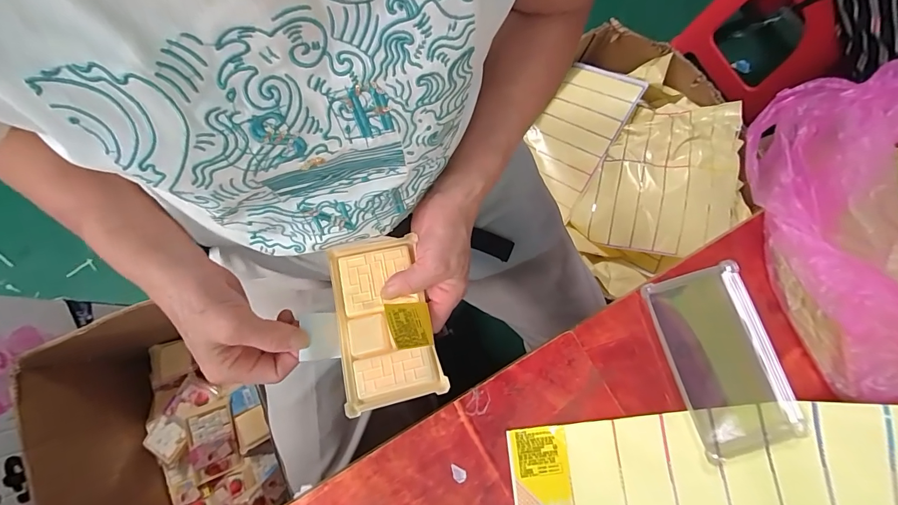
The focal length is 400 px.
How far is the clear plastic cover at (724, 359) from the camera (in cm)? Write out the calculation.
Edges: (685, 275), (760, 448)
Physical span ≈ 15.3 cm
Span in pixels = sqrt((760 - 685)^2 + (448 - 275)^2) = 189 px
Distance from the camera = focal length * physical span / span in pixels = 400 * 15.3 / 189 = 32.4 cm
